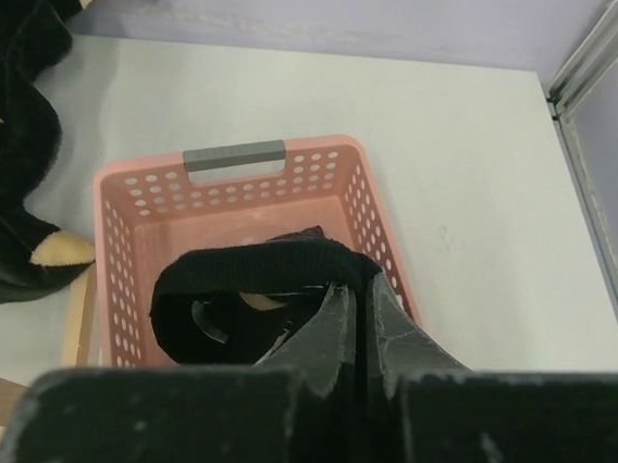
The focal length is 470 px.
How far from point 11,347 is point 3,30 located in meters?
0.24

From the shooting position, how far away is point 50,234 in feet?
1.25

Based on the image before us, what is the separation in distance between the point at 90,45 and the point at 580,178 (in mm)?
583

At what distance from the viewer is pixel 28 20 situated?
412 millimetres

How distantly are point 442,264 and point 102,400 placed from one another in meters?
0.44

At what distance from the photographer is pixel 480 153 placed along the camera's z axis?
512mm

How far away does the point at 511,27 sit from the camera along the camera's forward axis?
528 mm

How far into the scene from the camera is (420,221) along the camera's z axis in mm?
466

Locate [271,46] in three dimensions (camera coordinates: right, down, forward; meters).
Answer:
(-0.041, -0.213, 0.547)

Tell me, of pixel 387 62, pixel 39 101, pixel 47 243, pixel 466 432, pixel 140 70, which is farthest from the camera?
pixel 387 62

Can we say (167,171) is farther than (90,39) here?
No

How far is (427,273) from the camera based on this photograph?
0.44 meters

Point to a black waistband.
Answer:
[258, 258]

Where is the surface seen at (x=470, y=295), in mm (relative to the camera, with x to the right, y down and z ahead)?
(156, 61, 436)

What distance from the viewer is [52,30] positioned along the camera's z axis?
1.424 ft

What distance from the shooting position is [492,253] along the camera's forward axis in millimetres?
457

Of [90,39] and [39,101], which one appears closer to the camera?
[39,101]

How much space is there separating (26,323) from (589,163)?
0.62m
